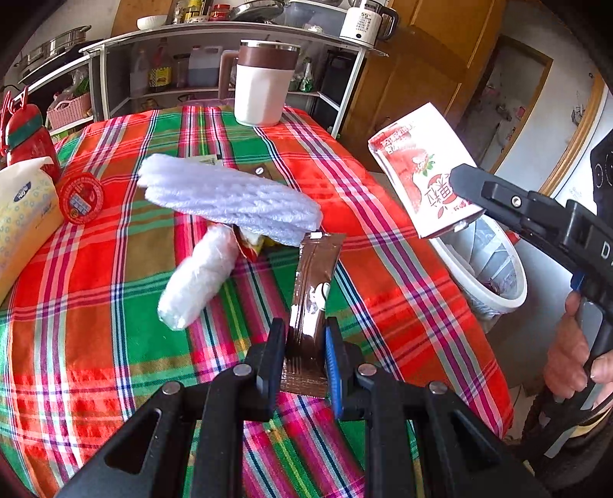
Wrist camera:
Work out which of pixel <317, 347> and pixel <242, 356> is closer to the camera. pixel <317, 347>
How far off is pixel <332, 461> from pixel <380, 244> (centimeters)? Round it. 18 centimetres
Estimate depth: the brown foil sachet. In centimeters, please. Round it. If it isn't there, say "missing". 10 centimetres
